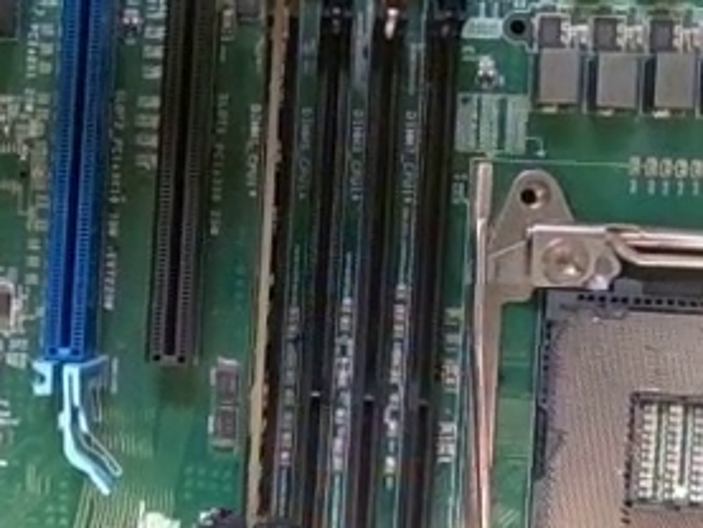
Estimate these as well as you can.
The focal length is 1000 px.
Prompt: Compute the depth of the spot at (x=331, y=359) in camera coordinates.
[A] 19.6 cm [B] 69.8 cm [C] 10.4 cm [D] 37.0 cm
Response: A

Prompt: Range to the spot at (x=143, y=440)?
[A] 19.7 cm [B] 38.0 cm
Response: A

Prompt: Looking at this photo, what's the depth of the spot at (x=567, y=303)?
[A] 36.0 cm [B] 65.6 cm [C] 19.8 cm
Response: C

Prompt: Please report the distance between the lens and the open silver processor socket located at (x=691, y=440).
[A] 39.6 cm [B] 20.0 cm
Response: B

Prompt: Distance of the spot at (x=701, y=300) from the lens?
[A] 43.3 cm [B] 19.9 cm
Response: B

Prompt: Estimate how far the spot at (x=567, y=303) lies from the open silver processor socket located at (x=691, y=440) in the physical scene.
[A] 7.1 cm [B] 3.4 cm [C] 14.8 cm
Response: B

